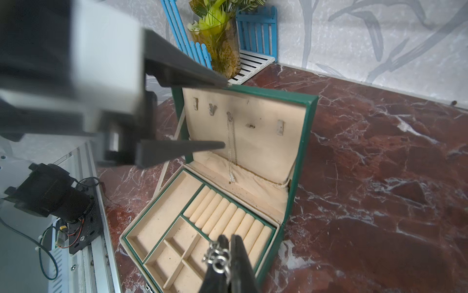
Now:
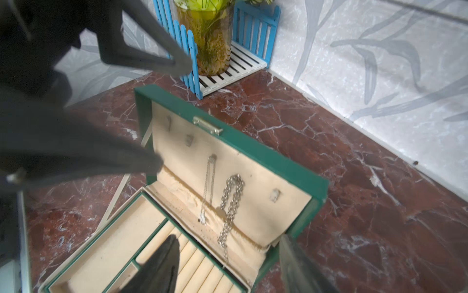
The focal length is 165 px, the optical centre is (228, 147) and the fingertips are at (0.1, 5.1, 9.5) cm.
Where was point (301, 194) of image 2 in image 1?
[299, 112]
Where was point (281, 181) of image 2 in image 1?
[282, 107]
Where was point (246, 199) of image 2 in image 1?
[261, 144]
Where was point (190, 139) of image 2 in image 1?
[212, 107]
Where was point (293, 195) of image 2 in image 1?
[294, 118]
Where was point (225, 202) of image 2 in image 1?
[246, 153]
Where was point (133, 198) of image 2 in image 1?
[177, 173]
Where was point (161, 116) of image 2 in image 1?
[190, 99]
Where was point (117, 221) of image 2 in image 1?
[166, 191]
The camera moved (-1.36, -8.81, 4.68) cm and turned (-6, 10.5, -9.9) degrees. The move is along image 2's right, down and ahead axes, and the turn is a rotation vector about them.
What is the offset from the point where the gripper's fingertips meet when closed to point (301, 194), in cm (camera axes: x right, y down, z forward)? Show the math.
Match in image 1: (299, 112)
Lens distortion: small
Corrected for the turn = (299, 112) rotated by (6, -10.5, 9.9) degrees = (273, 106)
Disparity in y = 106 − 194 = -88 px
Pixels from centre = 106 − 147 = -41 px
Depth = (focal length × move down − pixels from centre × move ahead) ÷ disparity = (165 × (-8.81) − (-41) × 4.68) ÷ (-88) = (-1453.65 − (-191.88)) ÷ (-88) = -1261.77 ÷ (-88) = 14.3 cm
Right of the camera ≈ 6.4 cm
Down from the camera ≈ 3.8 cm
From the fingertips = (right, down, depth) − fingertips = (6.4, 3.8, 14.3) − (0.1, 5.1, 9.5) = (6.3, -1.3, 4.8) cm
Between the fingers? no
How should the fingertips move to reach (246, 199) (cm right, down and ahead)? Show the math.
Match in image 1: (261, 144)
Lens distortion: small
Corrected for the turn = (261, 144) rotated by (6, -10.5, 9.9) degrees = (232, 130)
Disparity in y = 130 − 199 = -69 px
Pixels from centre = 130 − 147 = -17 px
Depth = (focal length × move down − pixels from centre × move ahead) ÷ disparity = (165 × (-8.81) − (-17) × 4.68) ÷ (-69) = (-1453.65 − (-79.56)) ÷ (-69) = -1374.09 ÷ (-69) = 19.9 cm
Right of the camera ≈ 2.2 cm
Down from the camera ≈ 5.9 cm
From the fingertips = (right, down, depth) − fingertips = (2.2, 5.9, 19.9) − (0.1, 5.1, 9.5) = (2.1, 0.8, 10.4) cm
Between the fingers? no
